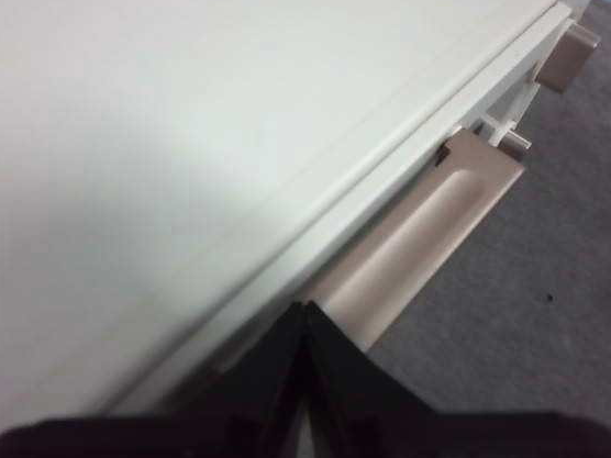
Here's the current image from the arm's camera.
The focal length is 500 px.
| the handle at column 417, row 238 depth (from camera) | 6 inches |
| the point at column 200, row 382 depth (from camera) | 5 inches |
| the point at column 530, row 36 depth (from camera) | 7 inches |
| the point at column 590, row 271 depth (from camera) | 14 inches |
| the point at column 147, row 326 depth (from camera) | 5 inches |
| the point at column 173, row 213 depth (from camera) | 6 inches |
